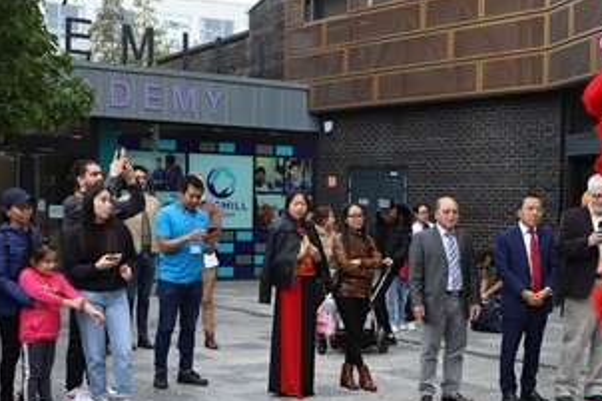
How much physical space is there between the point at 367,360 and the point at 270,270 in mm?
3042

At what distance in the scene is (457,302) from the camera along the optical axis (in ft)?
30.1

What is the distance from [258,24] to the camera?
28.4 m

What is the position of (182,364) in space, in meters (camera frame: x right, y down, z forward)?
(-1.10, 1.53, 9.95)

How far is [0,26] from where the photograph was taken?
41.7ft

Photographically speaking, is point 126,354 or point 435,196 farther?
point 435,196

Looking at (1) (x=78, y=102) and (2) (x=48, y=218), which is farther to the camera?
(2) (x=48, y=218)

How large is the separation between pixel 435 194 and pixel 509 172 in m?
2.01

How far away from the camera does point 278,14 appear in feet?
89.5

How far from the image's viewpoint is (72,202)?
359 inches

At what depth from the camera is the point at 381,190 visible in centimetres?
2196

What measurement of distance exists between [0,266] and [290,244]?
2.46m

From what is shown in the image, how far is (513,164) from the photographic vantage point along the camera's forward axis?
1882 cm

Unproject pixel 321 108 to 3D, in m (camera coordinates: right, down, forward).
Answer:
(0.47, -2.00, 23.35)

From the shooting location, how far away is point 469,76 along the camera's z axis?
1952 cm

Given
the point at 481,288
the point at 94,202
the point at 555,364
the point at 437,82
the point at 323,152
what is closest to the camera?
the point at 94,202

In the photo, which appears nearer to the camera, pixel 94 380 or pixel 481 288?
pixel 94 380

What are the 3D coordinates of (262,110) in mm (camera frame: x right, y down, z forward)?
(-812, -1912, 22957)

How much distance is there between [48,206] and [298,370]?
42.3ft

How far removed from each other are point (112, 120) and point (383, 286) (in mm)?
10993

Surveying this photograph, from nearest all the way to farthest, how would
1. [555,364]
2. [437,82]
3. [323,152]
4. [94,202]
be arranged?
[94,202] < [555,364] < [437,82] < [323,152]

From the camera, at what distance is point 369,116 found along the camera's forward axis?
73.6 ft

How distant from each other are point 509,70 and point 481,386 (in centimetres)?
955
